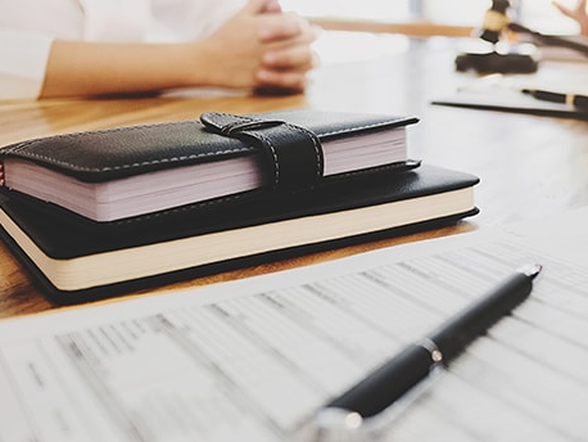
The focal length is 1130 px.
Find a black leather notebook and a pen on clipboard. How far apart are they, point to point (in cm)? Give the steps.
Black leather notebook: at (217, 231), depth ~ 45.3 cm
Pen on clipboard: at (426, 355), depth ~ 35.8 cm
Gap in the image plane ~ 9.1 cm
Depth gap = 45.3 - 35.8 = 9.5 cm
Distance = sqrt(gap in the image plane**2 + depth gap**2) = sqrt(9.1**2 + 9.5**2) = 13.2 cm
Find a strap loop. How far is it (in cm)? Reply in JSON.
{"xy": [275, 145], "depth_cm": 46.4}
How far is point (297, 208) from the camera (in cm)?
47.7
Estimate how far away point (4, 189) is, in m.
0.492
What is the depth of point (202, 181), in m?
0.452
